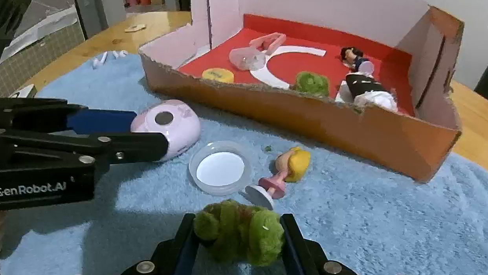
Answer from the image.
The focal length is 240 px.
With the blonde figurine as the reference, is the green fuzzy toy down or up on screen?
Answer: down
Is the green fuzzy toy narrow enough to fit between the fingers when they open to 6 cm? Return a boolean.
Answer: true
